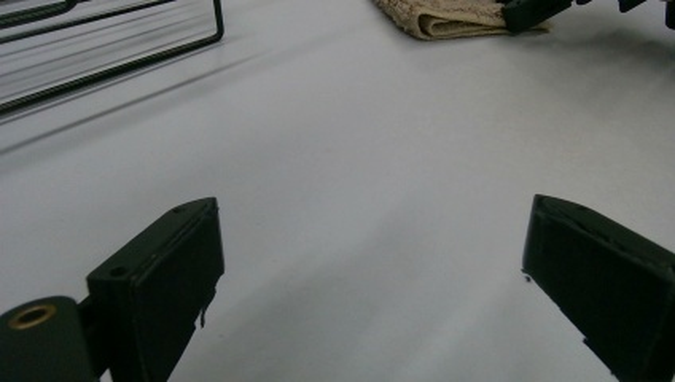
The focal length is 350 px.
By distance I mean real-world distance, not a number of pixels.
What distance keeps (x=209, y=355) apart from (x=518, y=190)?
0.158m

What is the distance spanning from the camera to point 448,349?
12.7 centimetres

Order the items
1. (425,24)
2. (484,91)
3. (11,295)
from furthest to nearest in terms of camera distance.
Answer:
(425,24)
(484,91)
(11,295)

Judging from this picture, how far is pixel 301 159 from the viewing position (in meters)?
0.173

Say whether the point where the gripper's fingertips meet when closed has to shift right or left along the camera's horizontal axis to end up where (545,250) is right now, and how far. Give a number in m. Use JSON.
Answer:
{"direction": "right", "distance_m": 0.041}

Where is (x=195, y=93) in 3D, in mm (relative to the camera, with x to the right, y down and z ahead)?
(-80, -55, 193)

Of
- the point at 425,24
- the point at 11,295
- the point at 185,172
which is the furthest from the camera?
the point at 425,24

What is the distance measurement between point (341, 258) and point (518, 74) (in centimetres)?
18.7

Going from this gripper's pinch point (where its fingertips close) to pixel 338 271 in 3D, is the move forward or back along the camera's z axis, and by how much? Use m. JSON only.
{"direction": "forward", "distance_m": 0.027}

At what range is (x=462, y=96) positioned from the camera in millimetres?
215

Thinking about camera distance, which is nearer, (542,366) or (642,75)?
(542,366)

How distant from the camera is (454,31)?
0.247 metres

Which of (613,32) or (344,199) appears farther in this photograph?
(613,32)

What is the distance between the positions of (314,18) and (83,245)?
20.4 centimetres

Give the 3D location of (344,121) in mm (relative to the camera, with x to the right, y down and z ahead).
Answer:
(4, -39, 192)

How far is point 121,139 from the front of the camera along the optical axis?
16.9 centimetres

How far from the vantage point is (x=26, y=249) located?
13.4 centimetres

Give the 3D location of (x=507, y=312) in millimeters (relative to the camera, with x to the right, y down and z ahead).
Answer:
(68, 49, 138)

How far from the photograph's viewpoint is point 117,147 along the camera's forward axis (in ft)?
0.545

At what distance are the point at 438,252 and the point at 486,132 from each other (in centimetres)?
8.7

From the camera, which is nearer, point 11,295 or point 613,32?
point 11,295

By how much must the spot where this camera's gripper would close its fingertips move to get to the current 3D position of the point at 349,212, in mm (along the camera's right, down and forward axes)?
(-4, 2, 44)

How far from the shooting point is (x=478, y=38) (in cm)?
25.6

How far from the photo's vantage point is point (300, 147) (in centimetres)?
17.8

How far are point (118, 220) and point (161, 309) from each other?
0.099m

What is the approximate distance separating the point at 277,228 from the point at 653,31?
35.9 cm

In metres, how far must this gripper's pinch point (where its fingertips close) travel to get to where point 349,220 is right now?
0.043
